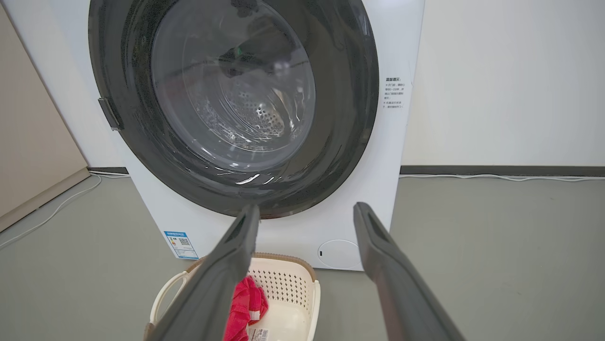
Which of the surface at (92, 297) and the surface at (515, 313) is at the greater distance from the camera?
The surface at (92, 297).

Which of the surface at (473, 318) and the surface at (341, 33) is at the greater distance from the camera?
The surface at (473, 318).

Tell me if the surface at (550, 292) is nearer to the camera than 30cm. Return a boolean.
false

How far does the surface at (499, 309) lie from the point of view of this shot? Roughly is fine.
49cm from the camera.

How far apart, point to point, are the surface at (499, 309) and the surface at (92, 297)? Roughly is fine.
Straight line: 104cm.

